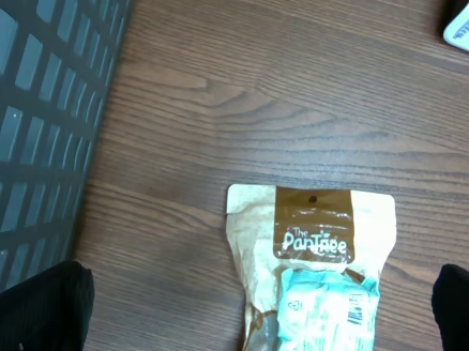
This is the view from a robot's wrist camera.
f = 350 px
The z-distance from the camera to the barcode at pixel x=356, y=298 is 27.1 centimeters.
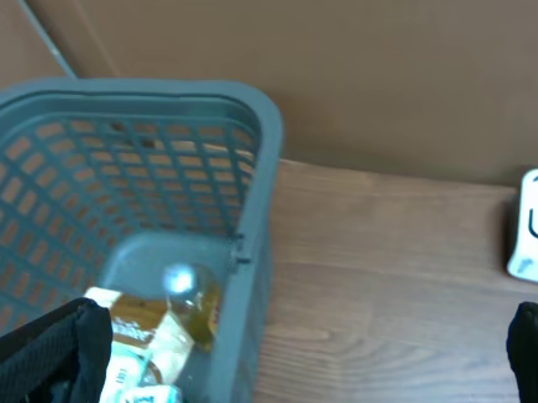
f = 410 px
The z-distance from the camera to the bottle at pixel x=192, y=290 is 35.4 centimeters.
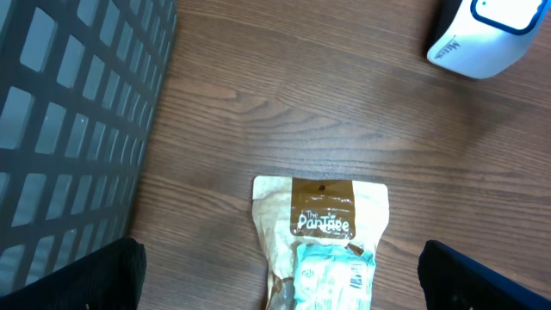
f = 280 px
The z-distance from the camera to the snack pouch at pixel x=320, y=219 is 29.6 centimeters.
